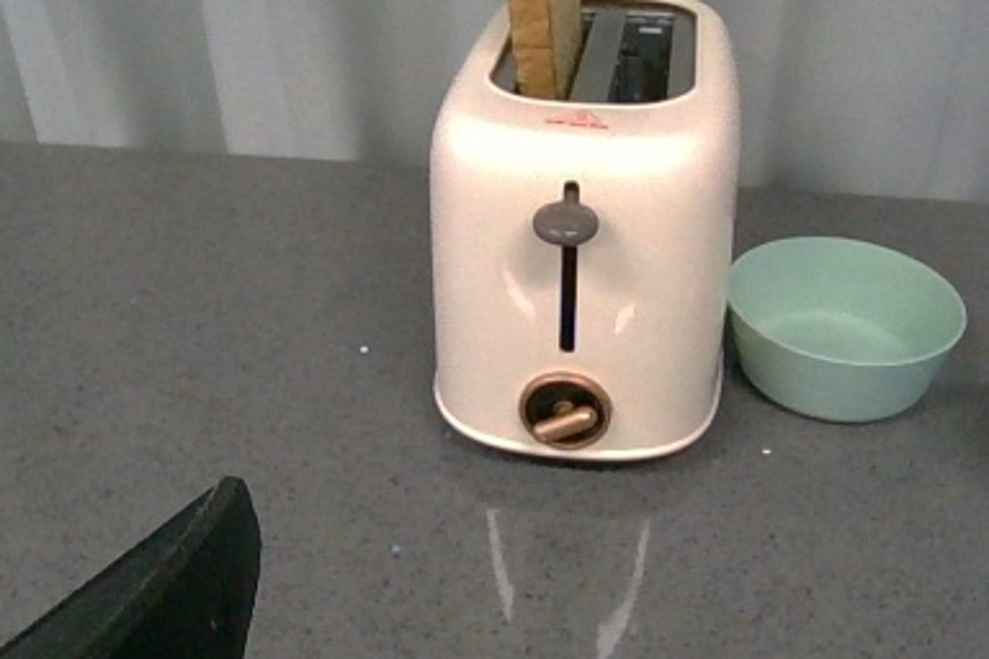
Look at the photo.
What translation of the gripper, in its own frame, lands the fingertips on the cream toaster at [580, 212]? 0.3 centimeters to the left / 8.9 centimeters down / 26.5 centimeters forward
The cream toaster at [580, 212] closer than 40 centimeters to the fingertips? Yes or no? yes
